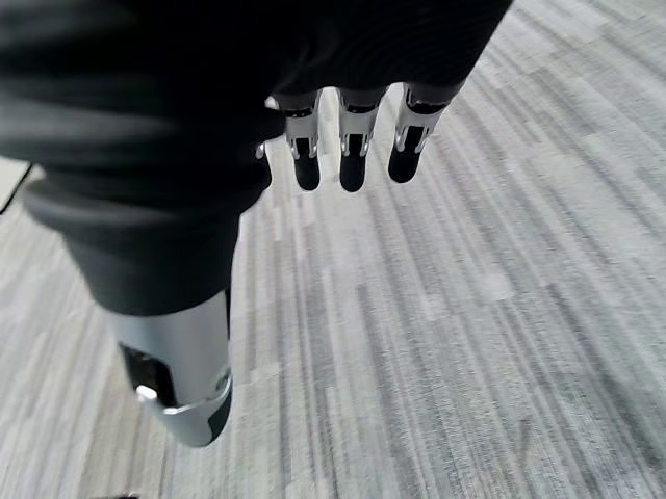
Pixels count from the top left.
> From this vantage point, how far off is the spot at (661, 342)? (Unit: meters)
About 0.40 m.
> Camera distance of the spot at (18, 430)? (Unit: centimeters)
It's about 96 cm away.
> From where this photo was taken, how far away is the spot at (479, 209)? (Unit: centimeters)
The spot at (479, 209) sits about 60 cm away.
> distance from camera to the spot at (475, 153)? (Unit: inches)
Depth: 26 in.
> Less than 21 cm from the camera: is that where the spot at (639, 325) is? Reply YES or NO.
NO
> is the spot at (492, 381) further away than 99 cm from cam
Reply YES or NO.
NO
